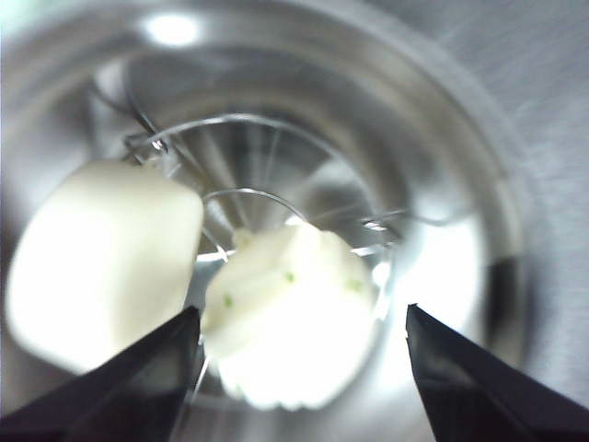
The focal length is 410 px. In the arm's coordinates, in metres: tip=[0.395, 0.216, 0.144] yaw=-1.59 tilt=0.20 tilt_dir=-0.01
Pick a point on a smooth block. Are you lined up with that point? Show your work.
Smooth block: pixel (102, 258)
Where the gripper would land: (304, 302)
Offset right in the picture ≈ -0.051 m
Offset up in the picture ≈ 0.021 m
Picture right, in the arm's axes = (cos(yaw), sin(yaw)) = (cos(-1.59), sin(-1.59)) = (-0.019, -1.000)
Picture up, in the arm's axes = (-sin(yaw), cos(yaw)) = (1.000, -0.019)
Move = offset right * picture right + offset up * picture up = -0.051 * (-0.019, -1.000) + 0.021 * (1.000, -0.019) = (0.022, 0.051) m
Goal = tip + move = (0.395, 0.216) + (0.022, 0.051) = (0.417, 0.267) m
Length of the move = sqrt(0.022^2 + 0.051^2) = 0.056 m
Lined up (within 0.02 m)? 0.056 >= 0.02, so no
